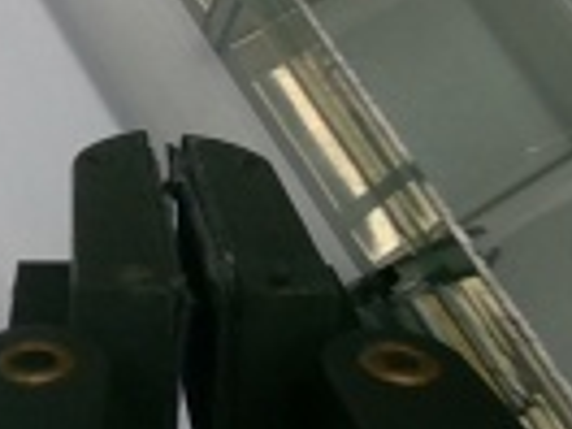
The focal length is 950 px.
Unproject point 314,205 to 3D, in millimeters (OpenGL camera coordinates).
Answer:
(4, 2, -162)

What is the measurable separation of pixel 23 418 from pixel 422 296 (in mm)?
74

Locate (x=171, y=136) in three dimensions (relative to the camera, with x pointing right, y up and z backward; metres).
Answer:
(-0.020, 0.013, -0.160)

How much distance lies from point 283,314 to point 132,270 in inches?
0.50

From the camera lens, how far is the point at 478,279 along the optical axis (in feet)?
0.400

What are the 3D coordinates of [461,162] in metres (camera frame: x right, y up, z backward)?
(0.029, 0.009, -0.171)

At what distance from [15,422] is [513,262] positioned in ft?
0.392

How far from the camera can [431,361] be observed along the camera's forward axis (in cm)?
7.5

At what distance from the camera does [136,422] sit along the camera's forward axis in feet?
0.252

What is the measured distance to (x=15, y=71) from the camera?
156 millimetres

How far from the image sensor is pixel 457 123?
172mm

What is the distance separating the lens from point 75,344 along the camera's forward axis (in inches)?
2.79

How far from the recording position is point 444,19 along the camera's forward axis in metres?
0.175

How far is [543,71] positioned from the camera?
6.99 inches

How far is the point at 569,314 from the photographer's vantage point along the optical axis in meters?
0.169
